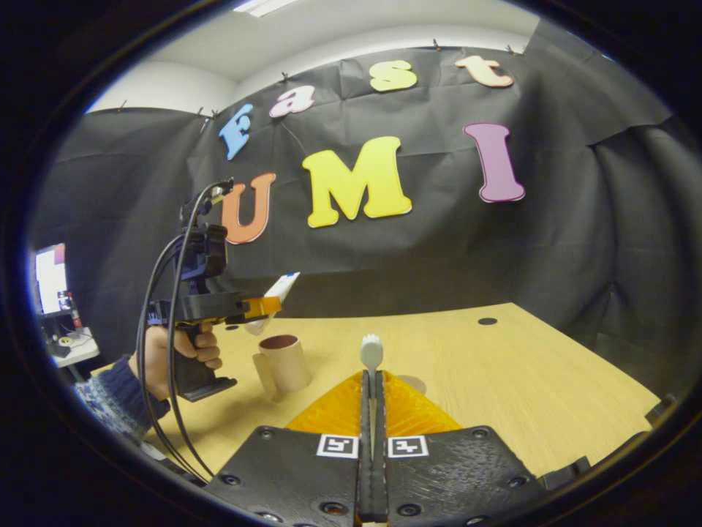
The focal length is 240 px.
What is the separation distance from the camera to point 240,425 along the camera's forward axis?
22.9 centimetres

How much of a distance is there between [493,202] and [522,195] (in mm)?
101

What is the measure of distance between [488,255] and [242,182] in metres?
1.02

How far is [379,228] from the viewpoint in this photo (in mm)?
702

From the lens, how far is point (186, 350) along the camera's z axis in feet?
0.60

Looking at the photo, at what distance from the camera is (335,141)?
2.514 ft

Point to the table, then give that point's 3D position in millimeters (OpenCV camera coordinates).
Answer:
(528, 380), at (263, 204, 239)

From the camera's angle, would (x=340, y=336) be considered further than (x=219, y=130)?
No

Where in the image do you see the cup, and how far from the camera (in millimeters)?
(283, 361), 320 millimeters

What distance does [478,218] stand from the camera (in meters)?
0.59

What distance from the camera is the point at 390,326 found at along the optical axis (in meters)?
0.61

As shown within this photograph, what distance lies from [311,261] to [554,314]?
32.43 inches

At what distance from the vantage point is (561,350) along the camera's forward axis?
0.910ft

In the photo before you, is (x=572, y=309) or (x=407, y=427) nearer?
(x=407, y=427)

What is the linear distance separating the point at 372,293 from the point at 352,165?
48.4cm

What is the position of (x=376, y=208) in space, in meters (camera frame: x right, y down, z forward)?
(0.075, -0.190, 0.705)

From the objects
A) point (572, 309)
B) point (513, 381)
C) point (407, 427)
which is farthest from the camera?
point (572, 309)

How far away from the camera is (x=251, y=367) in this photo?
0.42 metres

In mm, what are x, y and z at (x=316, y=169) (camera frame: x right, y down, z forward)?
(-130, -384, 789)
